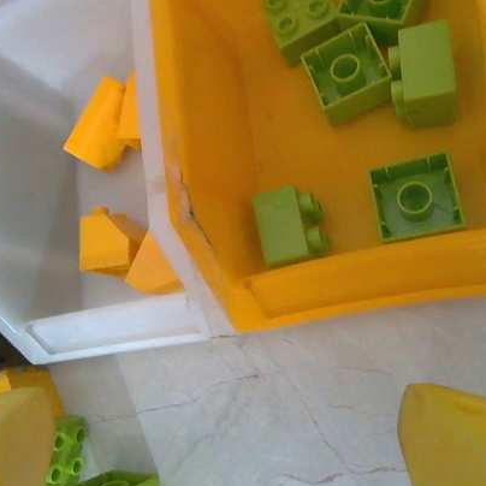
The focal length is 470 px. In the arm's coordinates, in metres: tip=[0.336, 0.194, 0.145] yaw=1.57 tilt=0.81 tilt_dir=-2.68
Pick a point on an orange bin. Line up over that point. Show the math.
Orange bin: at (200, 63)
Going straight down, the gripper lands at: (352, 376)
Gap right in the picture ≈ -0.043 m
Gap up in the picture ≈ 0.133 m
Picture right, in the arm's axes = (cos(yaw), sin(yaw)) = (cos(1.57), sin(1.57)) = (0.001, 1.000)
Picture up, in the arm's axes = (-sin(yaw), cos(yaw)) = (-1.000, 0.001)
Move = gap right × picture right + gap up × picture up = -0.043 × (0.001, 1.000) + 0.133 × (-1.000, 0.001) = (-0.133, -0.043) m
New position = tip + move = (0.336, 0.194) + (-0.133, -0.043) = (0.203, 0.151) m
Length of the move = √((-0.133)² + (-0.043)²) = 0.140 m
Already lined up (within 0.02 m)? 0.140 ≥ 0.02, so no
